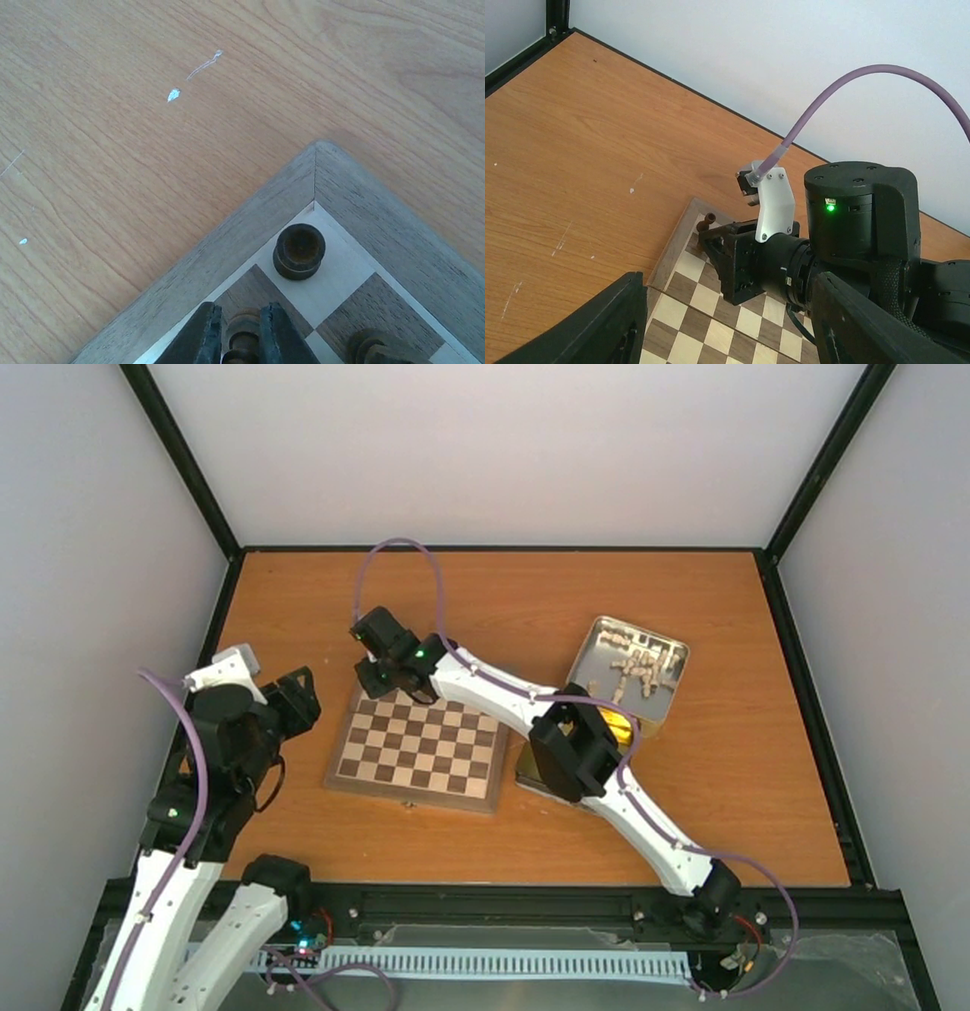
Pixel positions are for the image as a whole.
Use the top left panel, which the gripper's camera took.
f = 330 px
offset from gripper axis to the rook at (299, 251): right by 0.015 m and up by 0.018 m
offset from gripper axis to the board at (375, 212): right by 0.049 m and up by 0.013 m
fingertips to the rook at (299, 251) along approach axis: 0.007 m
